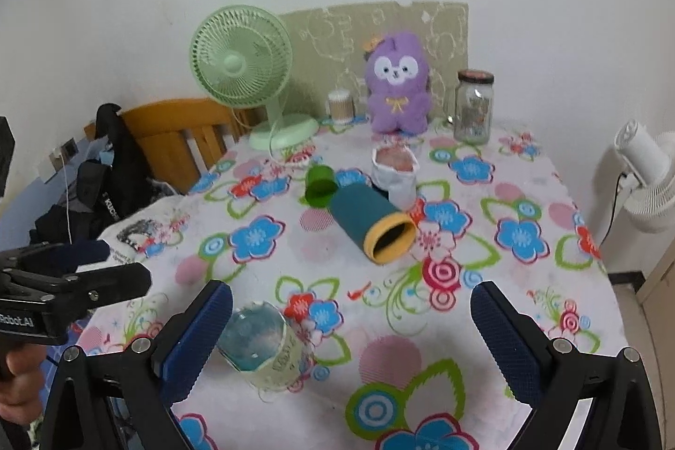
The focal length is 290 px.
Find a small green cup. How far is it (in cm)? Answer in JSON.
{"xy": [320, 177], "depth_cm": 40.7}
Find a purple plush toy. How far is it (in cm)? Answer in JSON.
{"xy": [395, 65], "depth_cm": 54.1}
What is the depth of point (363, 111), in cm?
69.8
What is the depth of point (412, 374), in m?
0.224
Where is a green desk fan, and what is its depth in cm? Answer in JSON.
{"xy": [240, 51], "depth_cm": 44.1}
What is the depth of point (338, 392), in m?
0.218
